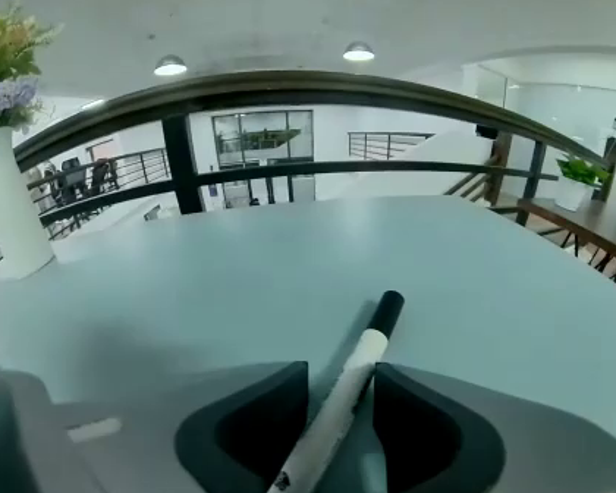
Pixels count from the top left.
Query: how far is point 461,82 from point 282,172 in real life
Give it in centimetres. Digits only.
Result: 401.8
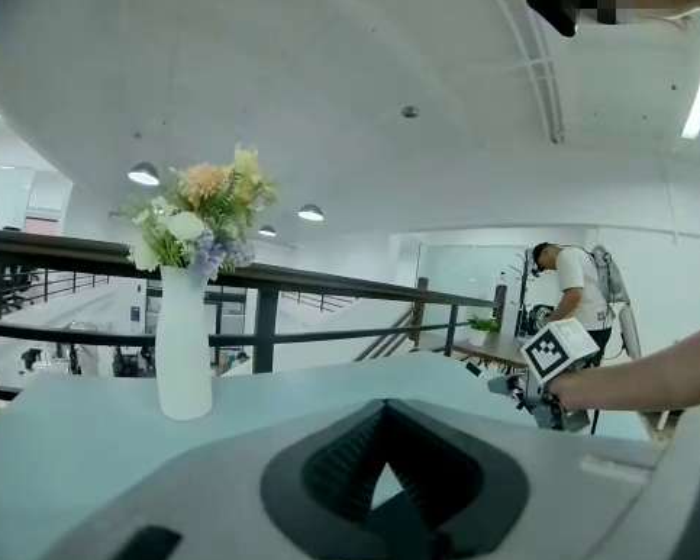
Query: how far is the vase seen at 184,348 from point 196,382 in real life
Give it in centimetres. Digits only.
Result: 5.8
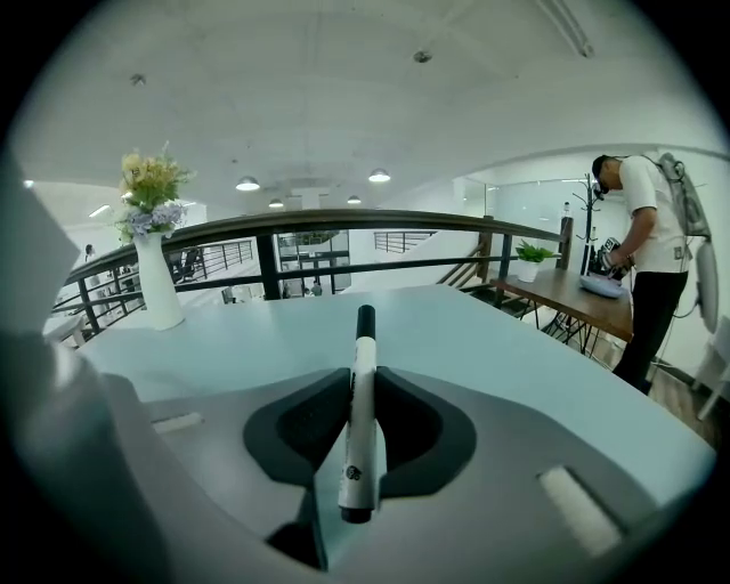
Query: how far is point 486,197 from the marker seen at 361,412 in real life
Give it in centimetres. Digits only.
Result: 540.5
